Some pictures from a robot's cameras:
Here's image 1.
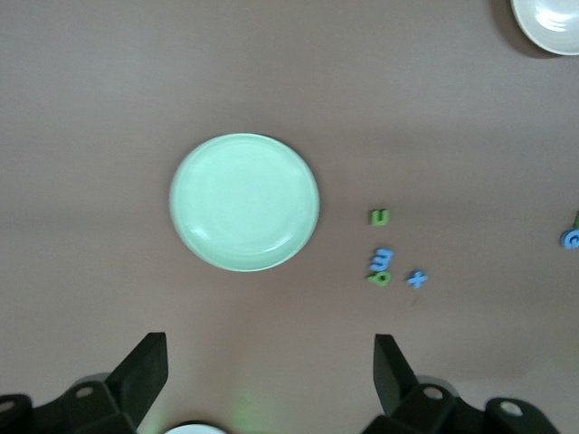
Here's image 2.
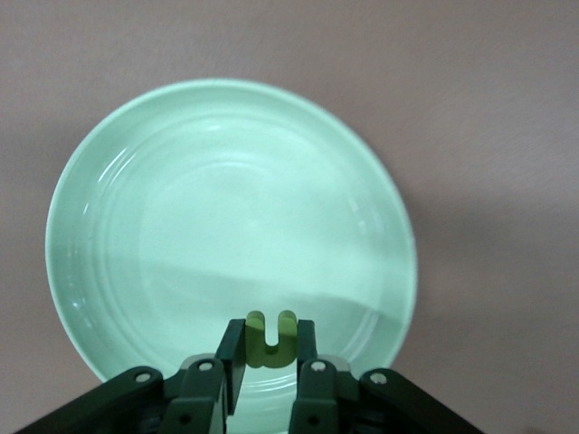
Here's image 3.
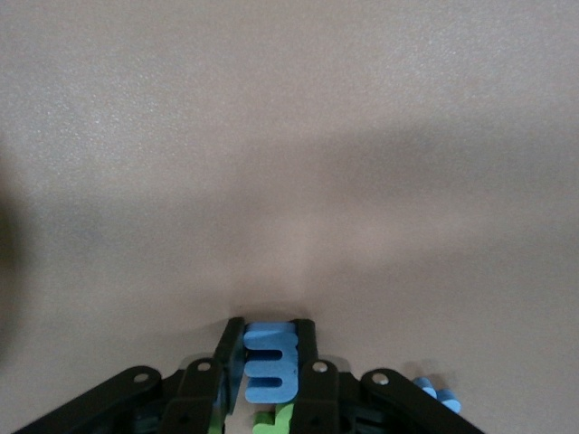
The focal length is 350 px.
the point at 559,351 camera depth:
16.1 cm
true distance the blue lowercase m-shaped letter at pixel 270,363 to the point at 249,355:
1.0 cm
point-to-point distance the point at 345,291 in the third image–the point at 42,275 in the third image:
13.1 cm
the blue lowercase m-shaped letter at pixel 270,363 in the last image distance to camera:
15.0 cm
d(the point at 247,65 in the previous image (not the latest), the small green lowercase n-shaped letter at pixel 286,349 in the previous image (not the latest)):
14.8 cm
